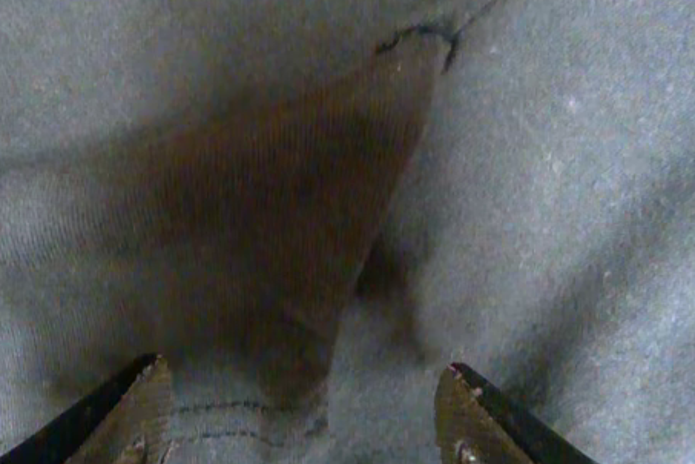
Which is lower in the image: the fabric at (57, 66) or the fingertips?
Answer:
the fingertips
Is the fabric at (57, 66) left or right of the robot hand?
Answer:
left
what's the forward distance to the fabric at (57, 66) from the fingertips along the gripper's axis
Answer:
roughly 1 in
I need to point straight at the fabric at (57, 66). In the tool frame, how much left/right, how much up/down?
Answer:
left: 2 in / up: 2 in
